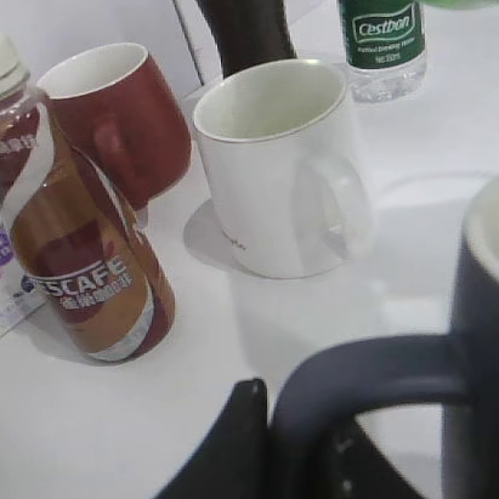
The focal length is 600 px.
Query: I'm curious how wide the white mug is. Tell me briefly.
Result: Close to 7.8 centimetres.
Query: How big is the white mug along its longest side? Tell me briefly.
Result: I'd guess 11.8 centimetres.
Query: Please report the distance between the lens and the white mug. Tell me briefly.
Result: Its depth is about 27.7 centimetres.
